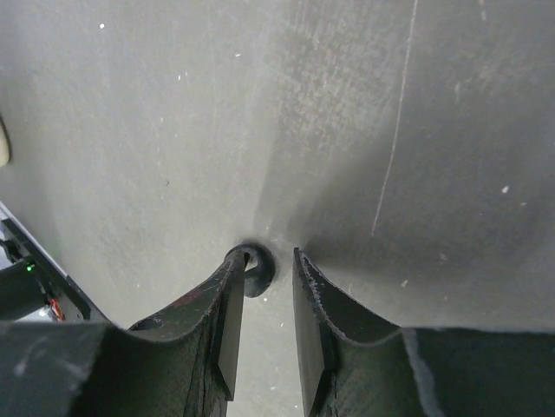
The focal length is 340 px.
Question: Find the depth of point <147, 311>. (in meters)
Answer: 0.281

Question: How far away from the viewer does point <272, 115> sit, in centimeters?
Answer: 13.5

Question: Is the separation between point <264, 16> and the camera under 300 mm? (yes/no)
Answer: Yes

